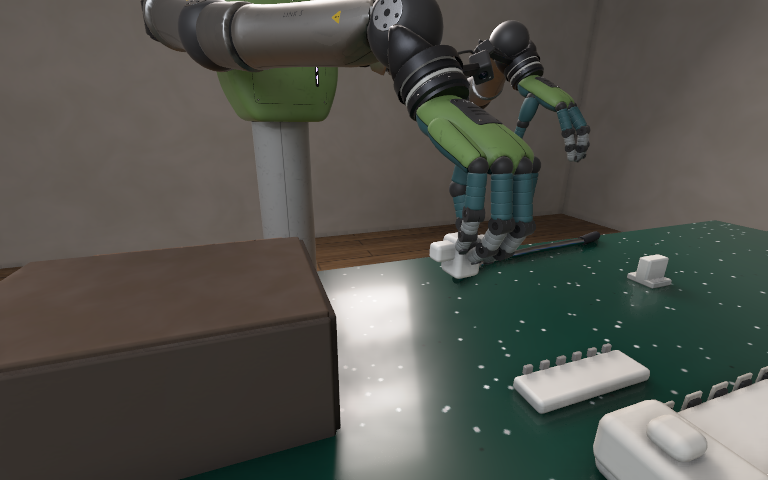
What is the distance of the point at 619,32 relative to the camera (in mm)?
3369

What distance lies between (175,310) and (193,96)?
2879mm

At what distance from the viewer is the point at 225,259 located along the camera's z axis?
41.4 centimetres

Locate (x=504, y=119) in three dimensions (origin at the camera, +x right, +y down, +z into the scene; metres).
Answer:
(1.214, -1.214, 3.586)

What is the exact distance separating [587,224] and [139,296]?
4.209 m

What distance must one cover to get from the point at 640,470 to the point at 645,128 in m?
3.896

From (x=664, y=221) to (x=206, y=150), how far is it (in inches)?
154.90

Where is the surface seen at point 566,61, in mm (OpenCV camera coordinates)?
(1858, -1818, 3624)

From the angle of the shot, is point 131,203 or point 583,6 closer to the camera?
point 131,203

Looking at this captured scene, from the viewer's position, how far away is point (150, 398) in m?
0.268

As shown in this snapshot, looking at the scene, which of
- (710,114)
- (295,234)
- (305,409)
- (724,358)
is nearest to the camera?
(305,409)

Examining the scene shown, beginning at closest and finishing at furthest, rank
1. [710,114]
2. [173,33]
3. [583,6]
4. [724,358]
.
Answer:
[724,358] < [173,33] < [710,114] < [583,6]

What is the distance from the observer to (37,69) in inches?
91.15

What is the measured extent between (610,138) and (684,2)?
114.5cm

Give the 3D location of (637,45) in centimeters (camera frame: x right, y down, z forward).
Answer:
(229.9, -176.4, 322.8)

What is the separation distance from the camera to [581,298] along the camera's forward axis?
1.992 feet

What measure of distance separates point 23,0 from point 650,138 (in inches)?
187.69

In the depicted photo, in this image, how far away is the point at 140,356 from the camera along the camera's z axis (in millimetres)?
256

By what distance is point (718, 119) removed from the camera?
272.4cm

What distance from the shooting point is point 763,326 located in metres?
0.528

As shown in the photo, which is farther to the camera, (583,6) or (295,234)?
(583,6)

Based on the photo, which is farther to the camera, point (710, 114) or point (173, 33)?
point (710, 114)

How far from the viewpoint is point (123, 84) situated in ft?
8.158
